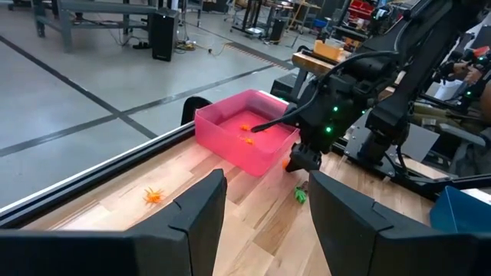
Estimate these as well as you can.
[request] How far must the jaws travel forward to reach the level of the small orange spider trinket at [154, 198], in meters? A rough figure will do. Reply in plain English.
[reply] Measured along the approach axis, the fingertips are short of the small orange spider trinket at [154, 198] by 0.23 meters.
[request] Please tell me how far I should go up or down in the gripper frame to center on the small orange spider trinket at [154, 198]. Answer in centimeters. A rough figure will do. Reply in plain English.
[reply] The up/down offset of the small orange spider trinket at [154, 198] from the tool axis, in gripper coordinates, is 16 centimeters down.
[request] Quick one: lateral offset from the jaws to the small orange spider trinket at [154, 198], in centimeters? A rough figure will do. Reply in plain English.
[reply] Laterally, the small orange spider trinket at [154, 198] lies away from the gripper tips by 16 centimeters left.
